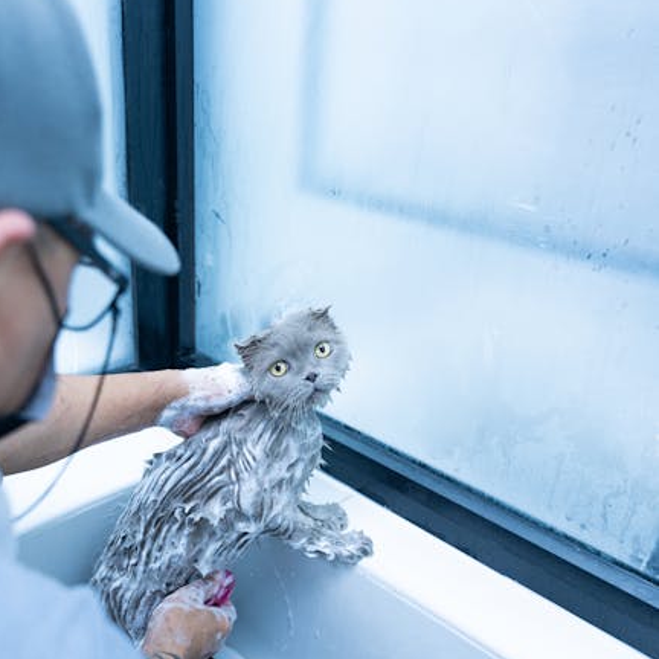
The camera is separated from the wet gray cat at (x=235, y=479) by 28 inches.
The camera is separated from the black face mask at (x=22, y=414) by 18 inches.
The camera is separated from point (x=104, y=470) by 35 inches.
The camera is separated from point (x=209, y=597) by 30 inches.
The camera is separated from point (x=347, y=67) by 31 inches.
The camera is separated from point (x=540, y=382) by 29 inches.
